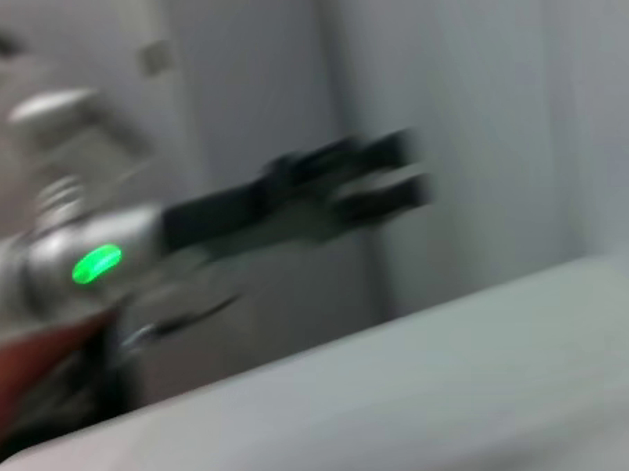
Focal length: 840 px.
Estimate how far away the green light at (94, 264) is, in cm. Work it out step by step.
True span ≈ 3.4 cm
Edges: (73, 279), (120, 248)
Apparent span = √((120 - 73)² + (279 - 248)²) = 56 px
Depth = focal length · true span / apparent span = 840 · 3.4 / 56 = 51.0 cm
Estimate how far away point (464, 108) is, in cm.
108.1
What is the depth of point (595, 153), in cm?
80.4
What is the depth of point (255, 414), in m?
0.77
